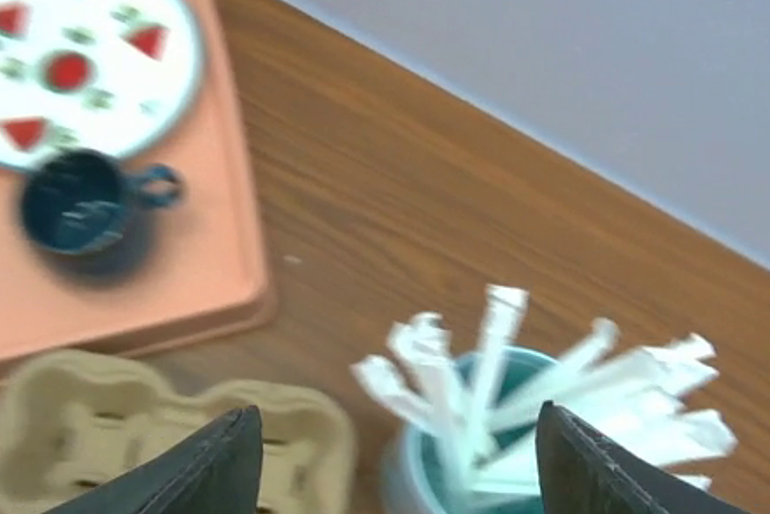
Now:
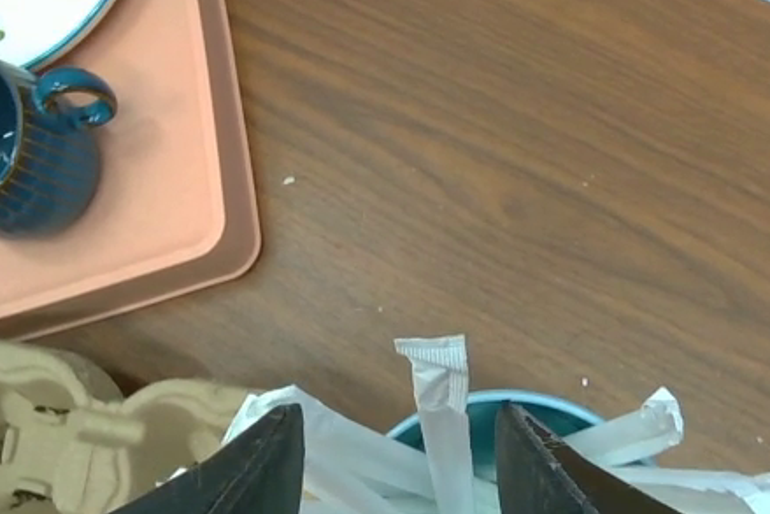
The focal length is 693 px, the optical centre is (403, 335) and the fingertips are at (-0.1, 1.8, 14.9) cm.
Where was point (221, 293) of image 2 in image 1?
[242, 335]
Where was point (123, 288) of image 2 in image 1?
[176, 325]
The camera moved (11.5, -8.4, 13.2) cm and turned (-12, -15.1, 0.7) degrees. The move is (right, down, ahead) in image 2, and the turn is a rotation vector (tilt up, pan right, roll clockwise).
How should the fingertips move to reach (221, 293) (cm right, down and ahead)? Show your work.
Same point in image 1: (242, 335)
Lens distortion: small
Without the rotation = (242, 335) rotated by (12, 15.1, -0.7) degrees = (426, 190)
Parallax in x = 426 - 221 = 205 px
Pixels from centre = 426 - 403 = 23 px
Depth = (focal length * move right - pixels from centre * move ahead) / parallax = (693 * 11.5 - 23 * 13.2) / 205 = (7969.5 - 303.6) / 205 = 7665.9 / 205 = 37.4 cm
Right of the camera = (x - centre x) * depth / focal length = (221 - 403) * 37.4 / 693 = -9.8 cm
Down from the camera = (y - centre y) * depth / focal length = (293 - 335) * 37.4 / 693 = -2.3 cm
Offset = (right, down, depth) - fingertips = (-9.8, -2.3, 37.4) - (-0.1, 1.8, 14.9) = (-9.7, -4.1, 22.5) cm
Between the fingers? no
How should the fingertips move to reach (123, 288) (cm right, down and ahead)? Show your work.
Same point in image 1: (176, 325)
Lens distortion: small
Without the rotation = (176, 325) rotated by (12, 15.1, -0.7) degrees = (363, 182)
Parallax in x = 363 - 123 = 240 px
Pixels from centre = 363 - 403 = -40 px
Depth = (focal length * move right - pixels from centre * move ahead) / parallax = (693 * 11.5 - (-40) * 13.2) / 240 = (7969.5 - (-528)) / 240 = 8497.5 / 240 = 35.4 cm
Right of the camera = (x - centre x) * depth / focal length = (123 - 403) * 35.4 / 693 = -14.3 cm
Down from the camera = (y - centre y) * depth / focal length = (288 - 335) * 35.4 / 693 = -2.4 cm
Offset = (right, down, depth) - fingertips = (-14.3, -2.4, 35.4) - (-0.1, 1.8, 14.9) = (-14.2, -4.2, 20.5) cm
Between the fingers? no
